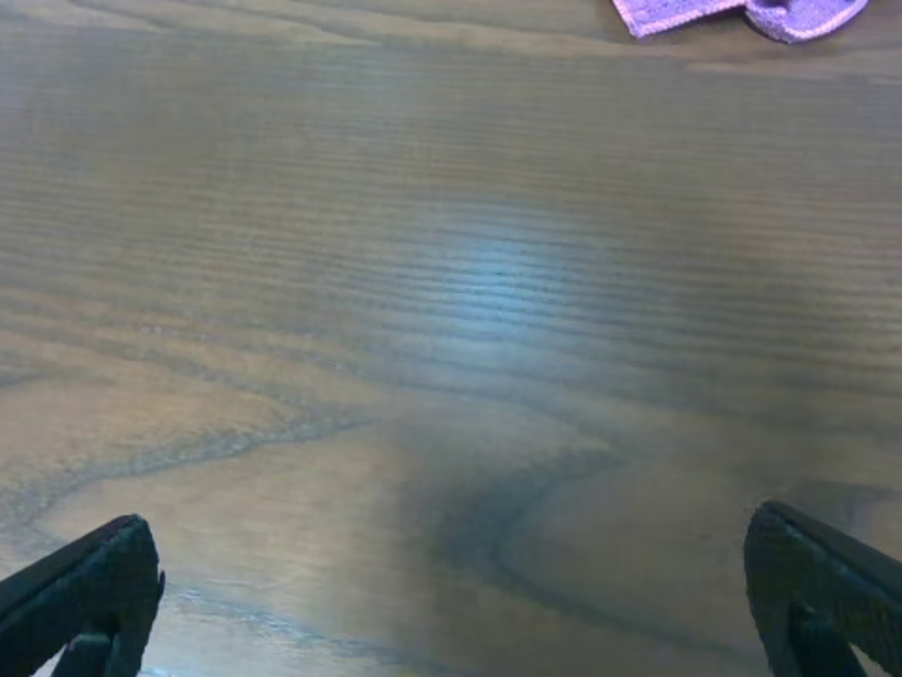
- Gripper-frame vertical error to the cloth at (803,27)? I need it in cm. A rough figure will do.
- The TCP, moving up or down in the gripper's own frame to center on the cloth at (803,27), needs to go 8 centimeters up.
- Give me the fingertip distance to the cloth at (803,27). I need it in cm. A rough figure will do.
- Measured at the fingertips, my distance to the cloth is 29 centimeters.
